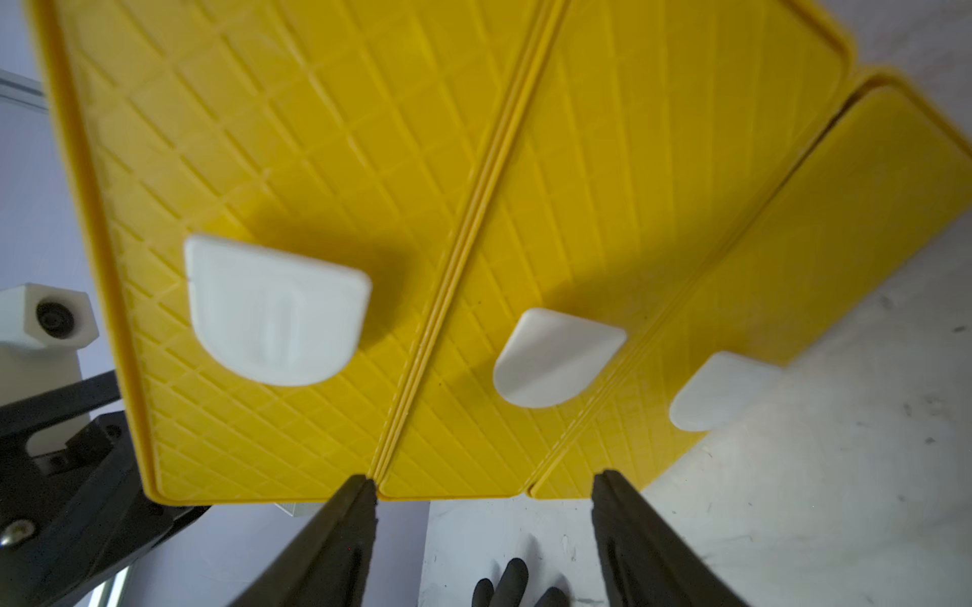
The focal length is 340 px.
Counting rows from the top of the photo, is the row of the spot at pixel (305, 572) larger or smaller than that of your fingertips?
larger

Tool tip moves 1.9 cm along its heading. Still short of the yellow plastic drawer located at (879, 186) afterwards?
yes

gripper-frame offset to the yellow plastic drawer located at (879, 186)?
11.1 cm to the right, 7.1 cm up, 3.6 cm forward

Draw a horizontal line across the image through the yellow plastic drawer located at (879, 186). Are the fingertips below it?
yes

